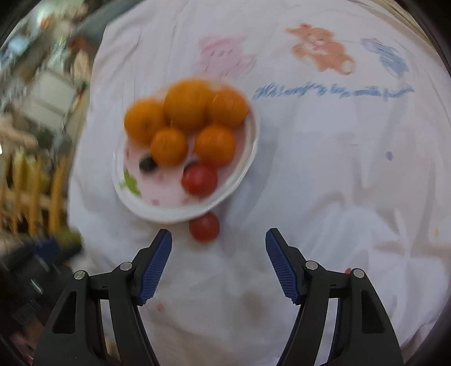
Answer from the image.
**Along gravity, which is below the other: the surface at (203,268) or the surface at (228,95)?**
the surface at (203,268)

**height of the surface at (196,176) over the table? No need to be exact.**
about 0.02 m

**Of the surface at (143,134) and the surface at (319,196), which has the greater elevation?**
the surface at (143,134)

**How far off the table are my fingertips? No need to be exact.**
about 0.04 m

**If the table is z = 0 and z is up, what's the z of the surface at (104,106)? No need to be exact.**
about 0.03 m

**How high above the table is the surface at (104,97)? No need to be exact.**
about 0.03 m

